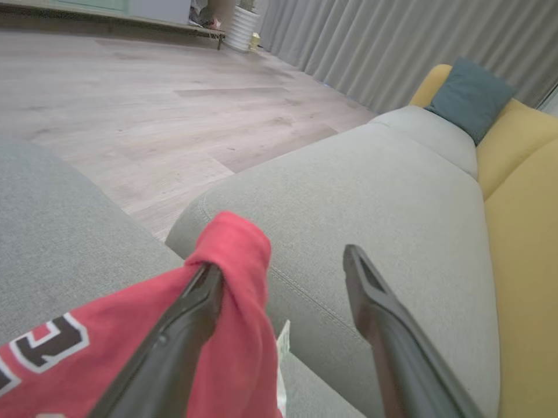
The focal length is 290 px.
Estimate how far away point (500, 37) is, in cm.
245.5
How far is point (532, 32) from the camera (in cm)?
233.1
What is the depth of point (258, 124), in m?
1.69
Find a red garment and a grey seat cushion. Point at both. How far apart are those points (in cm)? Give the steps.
Red garment: at (50, 372), depth ≈ 10.0 cm
Grey seat cushion: at (363, 189), depth ≈ 61.8 cm
Gap in the image plane ≈ 29.6 cm
Depth gap = 61.8 - 10.0 = 51.8 cm
Total distance = sqrt(gap in the image plane^2 + depth gap^2) = sqrt(29.6^2 + 51.8^2) = 59.7 cm
